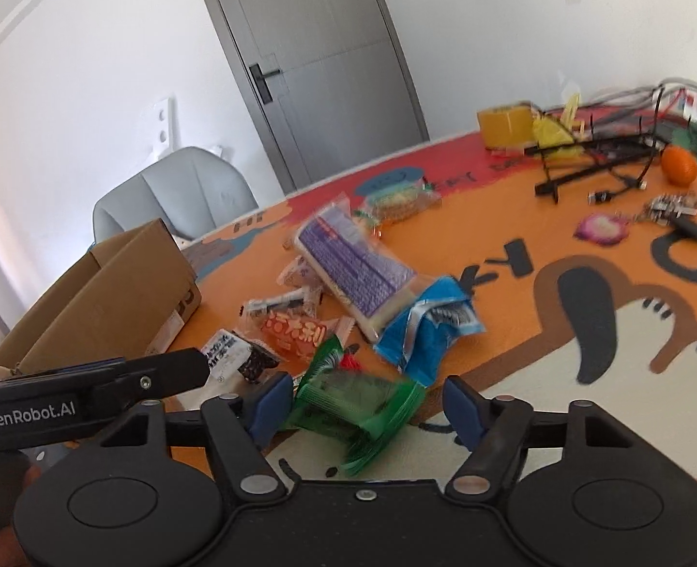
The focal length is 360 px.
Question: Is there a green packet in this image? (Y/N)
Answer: Y

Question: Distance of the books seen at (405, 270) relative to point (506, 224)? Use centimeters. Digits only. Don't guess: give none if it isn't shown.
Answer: none

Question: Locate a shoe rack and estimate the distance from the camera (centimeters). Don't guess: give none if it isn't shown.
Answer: none

